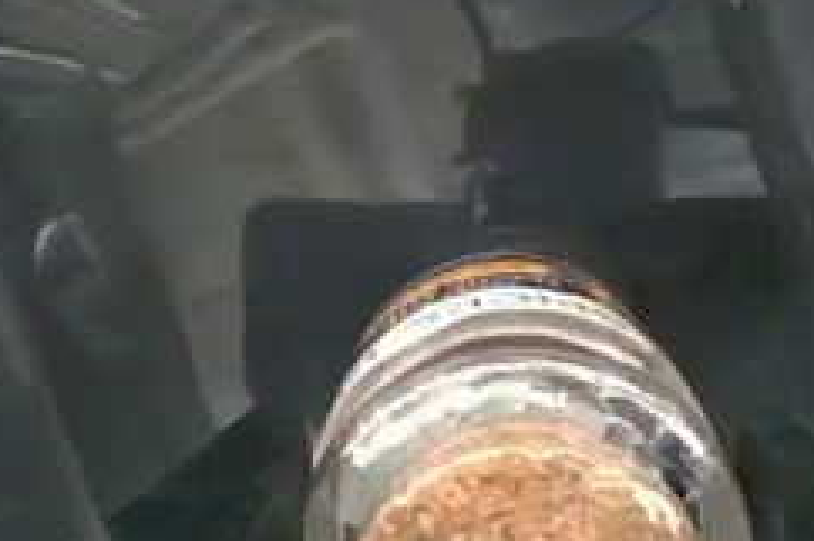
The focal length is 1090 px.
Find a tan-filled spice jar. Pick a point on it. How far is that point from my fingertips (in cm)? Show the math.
Where the fingertips would meet: pixel (517, 439), depth: about 11.0 cm
Tan-filled spice jar: pixel (523, 529), depth: about 8.2 cm
Forward = object depth - fingertip depth = 8.2 - 11.0 = -2.8 cm
Right of the fingertips: about -0.2 cm
Down from the fingertips: about 0.2 cm
Total distance = sqrt(forward^2 + right^2 + down^2) = sqrt((-2.8)^2 + (-0.2)^2 + 0.2^2) = 2.8 cm
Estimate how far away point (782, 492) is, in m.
0.09
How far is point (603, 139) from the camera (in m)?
0.16
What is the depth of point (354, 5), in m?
0.16
